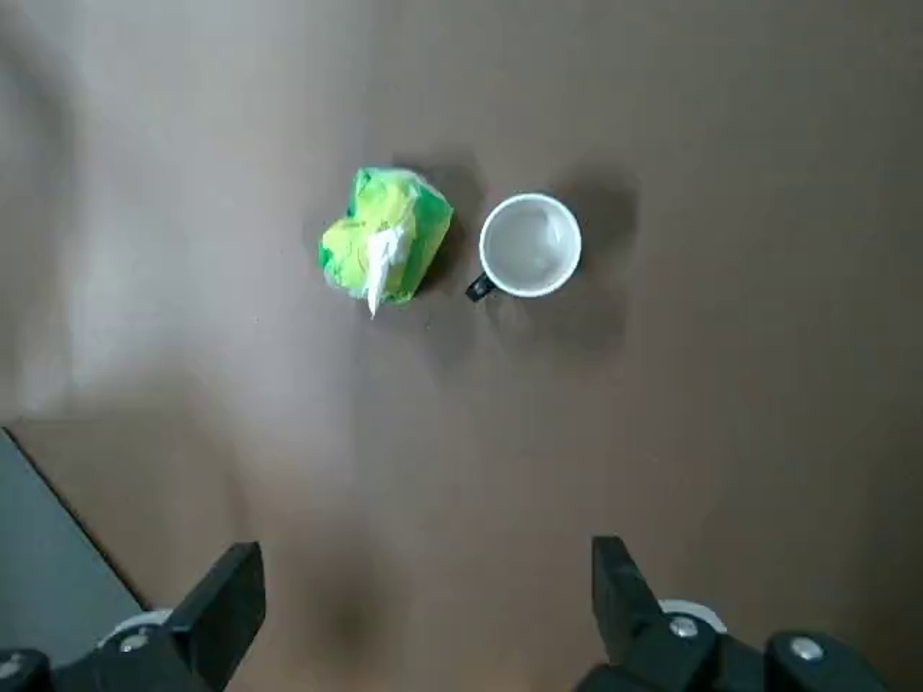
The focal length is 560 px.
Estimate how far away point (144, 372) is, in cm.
64.4
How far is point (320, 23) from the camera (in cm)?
57.3
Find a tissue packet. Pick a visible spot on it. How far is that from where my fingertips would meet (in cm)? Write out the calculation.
Where the fingertips would meet: pixel (432, 544), depth ~ 15.6 cm
Tissue packet: pixel (377, 253), depth ~ 52.6 cm
Ahead = object depth - fingertip depth = 52.6 - 15.6 = 37.0 cm
Right of the fingertips ~ -7.3 cm
Down from the fingertips ~ -14.5 cm
Total distance = sqrt(ahead**2 + right**2 + down**2) = sqrt(37.0**2 + (-7.3)**2 + (-14.5)**2) = 40.4 cm
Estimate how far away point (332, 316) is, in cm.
62.7
